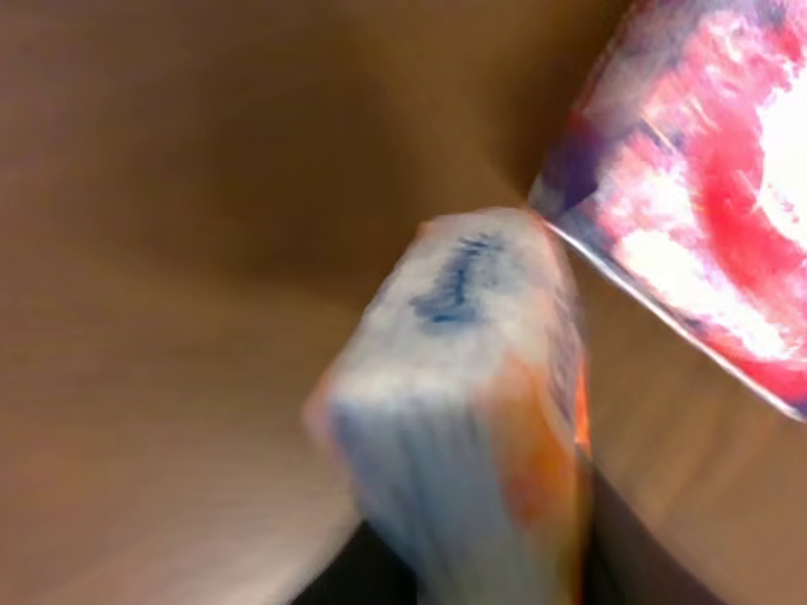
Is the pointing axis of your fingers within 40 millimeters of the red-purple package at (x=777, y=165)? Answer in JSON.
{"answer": false}
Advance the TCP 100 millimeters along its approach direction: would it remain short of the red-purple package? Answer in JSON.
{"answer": false}
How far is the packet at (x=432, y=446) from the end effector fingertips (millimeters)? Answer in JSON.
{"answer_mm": 41}
